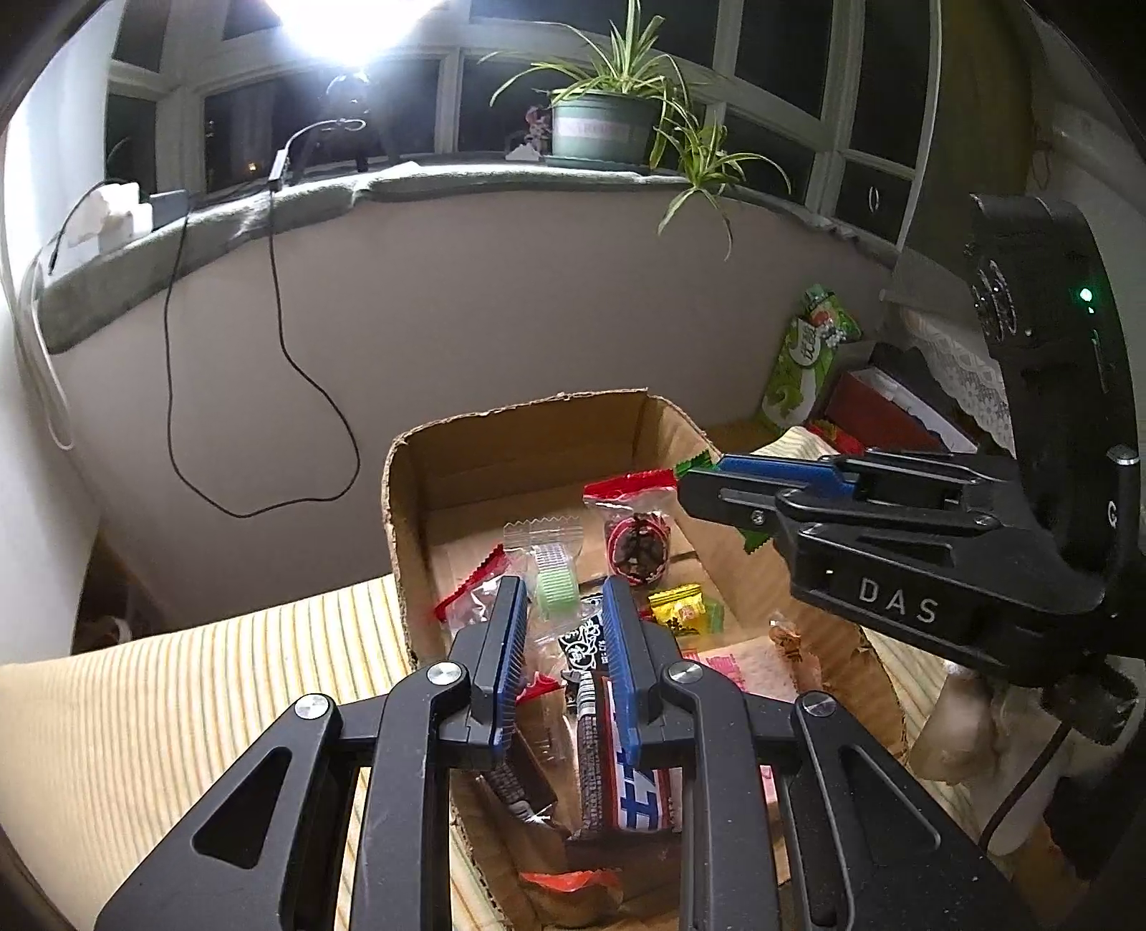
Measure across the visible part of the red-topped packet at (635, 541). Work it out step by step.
Real size ≈ 5.8 cm
Edge pixels: (628, 474), (641, 584)
Size in pixels = sqrt((641 - 628)^2 + (584 - 474)^2) = 111 px
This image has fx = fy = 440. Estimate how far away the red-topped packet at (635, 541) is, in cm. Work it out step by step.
Distance = focal length * real size / size in pixels = 440 * 5.8 / 111 = 23.0 cm
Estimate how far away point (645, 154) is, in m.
0.46
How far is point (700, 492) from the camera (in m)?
0.15
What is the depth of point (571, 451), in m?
0.28
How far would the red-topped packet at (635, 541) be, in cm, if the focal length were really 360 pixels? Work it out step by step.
Distance = focal length * real size / size in pixels = 360 * 5.8 / 111 = 18.8 cm
